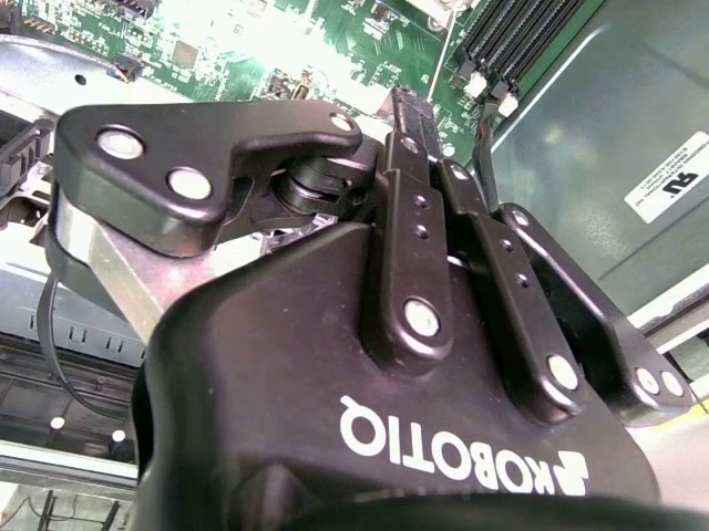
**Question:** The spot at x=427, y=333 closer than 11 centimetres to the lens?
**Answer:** Yes.

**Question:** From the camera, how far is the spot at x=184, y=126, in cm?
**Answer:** 7.9 centimetres.

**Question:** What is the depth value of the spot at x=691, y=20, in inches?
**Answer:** 6.3 inches.

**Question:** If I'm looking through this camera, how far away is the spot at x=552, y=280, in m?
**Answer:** 0.102 metres.

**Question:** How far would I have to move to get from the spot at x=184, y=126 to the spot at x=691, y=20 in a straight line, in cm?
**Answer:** 18.7 centimetres.

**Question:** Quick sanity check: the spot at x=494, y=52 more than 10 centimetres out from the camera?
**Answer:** Yes.

